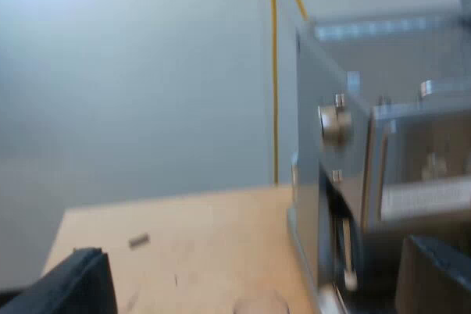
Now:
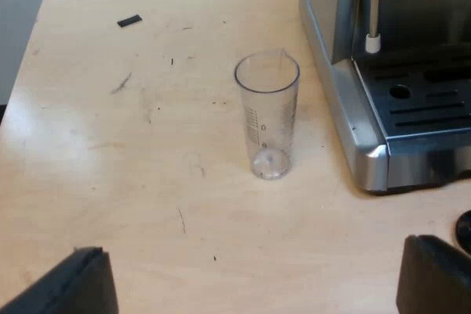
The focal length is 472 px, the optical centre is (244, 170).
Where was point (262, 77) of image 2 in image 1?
[257, 313]
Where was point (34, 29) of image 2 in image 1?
[54, 249]
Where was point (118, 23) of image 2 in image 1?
[129, 241]
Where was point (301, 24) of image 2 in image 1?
[289, 243]
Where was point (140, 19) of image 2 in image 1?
[148, 238]
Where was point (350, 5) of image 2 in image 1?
[328, 246]
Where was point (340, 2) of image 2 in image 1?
[320, 244]
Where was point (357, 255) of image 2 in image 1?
out of view
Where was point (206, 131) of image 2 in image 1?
out of view
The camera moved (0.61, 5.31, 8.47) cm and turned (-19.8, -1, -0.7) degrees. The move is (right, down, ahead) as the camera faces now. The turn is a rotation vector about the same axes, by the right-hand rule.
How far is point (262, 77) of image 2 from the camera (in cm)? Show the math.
Same point in image 1: (257, 313)
Lens distortion: small
With the camera's turn undone = (257, 313) rotated by (19.8, 1, 0.7) degrees = (264, 146)
Parallax in y = 146 - 77 = 69 px
Pixels from centre = 146 - 170 = -24 px
Depth = (focal length * move down - pixels from centre * move ahead) / parallax = (472 * 5.31 - (-24) * 8.47) / 69 = (2506.32 - (-203.28)) / 69 = 2709.6 / 69 = 39.3 cm
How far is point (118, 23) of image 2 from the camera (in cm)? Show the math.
Same point in image 1: (129, 241)
Lens distortion: small
With the camera's turn undone = (129, 241) rotated by (19.8, 1, 0.7) degrees = (137, 75)
Parallax in y = 75 - 23 = 52 px
Pixels from centre = 75 - 170 = -95 px
Depth = (focal length * move down - pixels from centre * move ahead) / parallax = (472 * 5.31 - (-95) * 8.47) / 52 = (2506.32 - (-804.65)) / 52 = 3310.97 / 52 = 63.7 cm
